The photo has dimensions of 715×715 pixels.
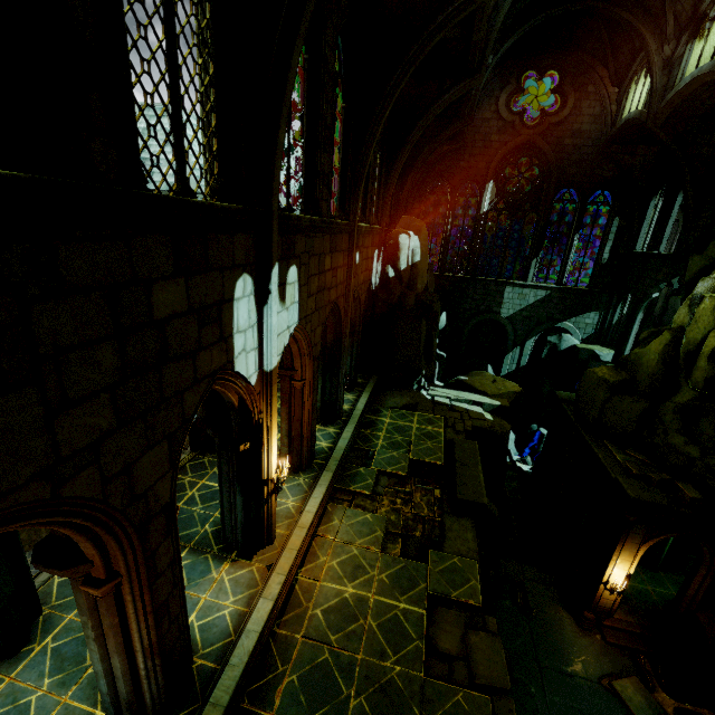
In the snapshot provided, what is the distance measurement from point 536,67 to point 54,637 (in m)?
33.1

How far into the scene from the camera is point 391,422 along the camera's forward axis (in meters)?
14.4

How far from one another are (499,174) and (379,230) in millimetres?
14861

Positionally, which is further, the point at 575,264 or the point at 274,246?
the point at 575,264

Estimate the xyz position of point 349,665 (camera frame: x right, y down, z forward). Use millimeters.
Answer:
(-146, 5364, 6230)

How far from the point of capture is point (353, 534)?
8820mm

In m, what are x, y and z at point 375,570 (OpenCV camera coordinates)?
(0.41, 4.77, 8.01)

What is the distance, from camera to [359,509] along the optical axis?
32.1 ft

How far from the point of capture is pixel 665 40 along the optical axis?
16781 millimetres

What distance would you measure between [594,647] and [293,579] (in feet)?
46.7

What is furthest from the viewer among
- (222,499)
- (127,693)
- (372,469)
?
(372,469)

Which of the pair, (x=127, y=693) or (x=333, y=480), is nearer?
(x=127, y=693)

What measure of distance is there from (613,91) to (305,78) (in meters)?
25.2

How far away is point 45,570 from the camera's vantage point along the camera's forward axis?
383 cm

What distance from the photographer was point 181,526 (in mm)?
8391

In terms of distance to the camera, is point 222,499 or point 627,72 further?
point 627,72

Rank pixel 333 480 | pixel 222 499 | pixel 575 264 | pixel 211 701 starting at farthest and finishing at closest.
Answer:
pixel 575 264 → pixel 333 480 → pixel 222 499 → pixel 211 701

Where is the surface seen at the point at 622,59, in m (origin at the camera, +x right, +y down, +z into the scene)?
(15.76, -17.68, 21.23)

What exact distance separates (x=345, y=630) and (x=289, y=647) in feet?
3.43

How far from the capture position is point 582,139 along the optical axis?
76.9 ft

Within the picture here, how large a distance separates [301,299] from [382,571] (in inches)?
250

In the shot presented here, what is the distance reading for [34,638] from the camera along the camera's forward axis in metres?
6.01

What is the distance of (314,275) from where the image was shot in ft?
28.3
